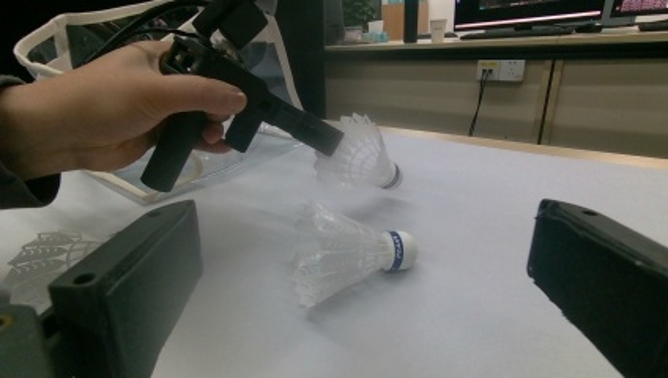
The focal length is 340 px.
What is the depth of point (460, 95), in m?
1.48
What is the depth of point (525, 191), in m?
0.32
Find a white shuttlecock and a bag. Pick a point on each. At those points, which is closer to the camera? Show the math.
White shuttlecock: at (358, 167), depth: about 28.3 cm
Bag: at (54, 49), depth: about 35.3 cm
Comparison: 28.3 < 35.3
Closer to the camera: white shuttlecock
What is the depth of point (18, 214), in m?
0.35
